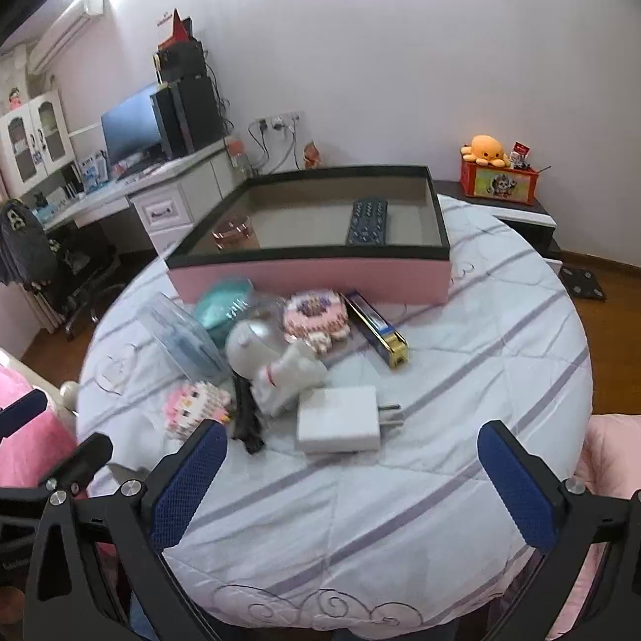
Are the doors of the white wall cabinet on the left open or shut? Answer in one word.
Shut

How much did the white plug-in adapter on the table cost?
The photo doesn't show what the adapter cost, so I can't tell.

closer one? the round table at (x=455, y=395) / the pink box at (x=307, y=279)
Reply in plain English.
When the round table at (x=455, y=395) and the pink box at (x=307, y=279) are compared by distance to the camera, the closer is the round table.

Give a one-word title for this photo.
Clutter

How wide is the object at (x=314, y=316), for grasping purposes? Reply in plain English.
The object at (x=314, y=316) is roughly 53 millimetres across.

